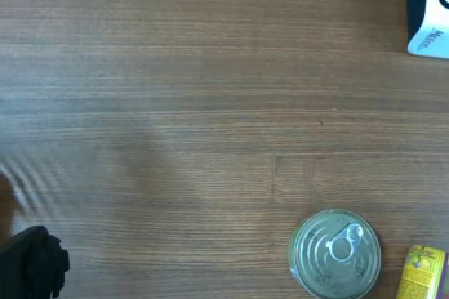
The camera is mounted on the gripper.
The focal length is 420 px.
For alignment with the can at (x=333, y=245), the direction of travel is right.
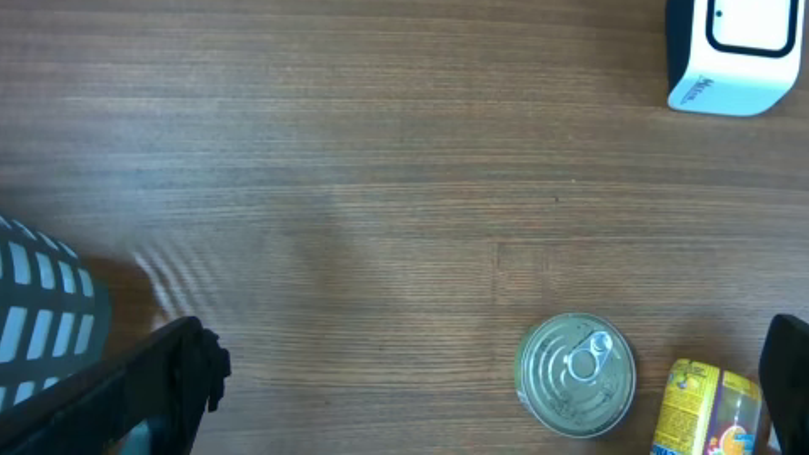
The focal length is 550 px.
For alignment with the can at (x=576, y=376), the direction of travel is right.
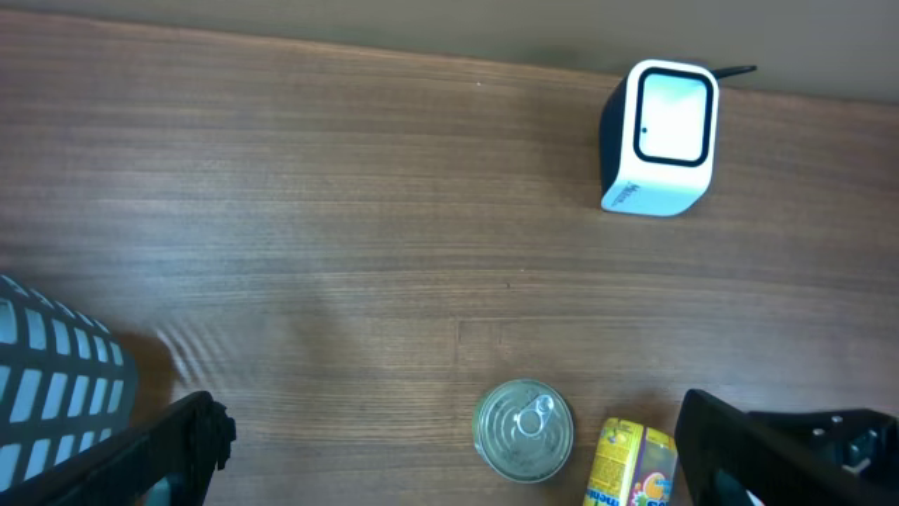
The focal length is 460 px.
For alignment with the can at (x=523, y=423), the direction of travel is right.
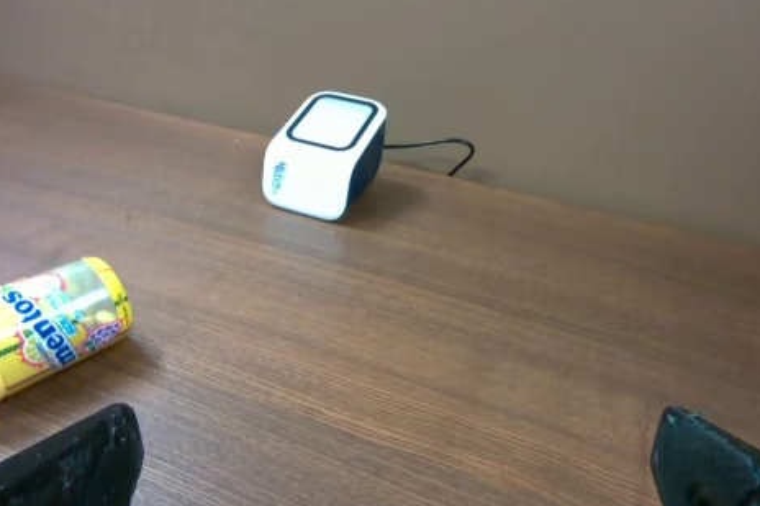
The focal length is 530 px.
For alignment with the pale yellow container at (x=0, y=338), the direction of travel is left.
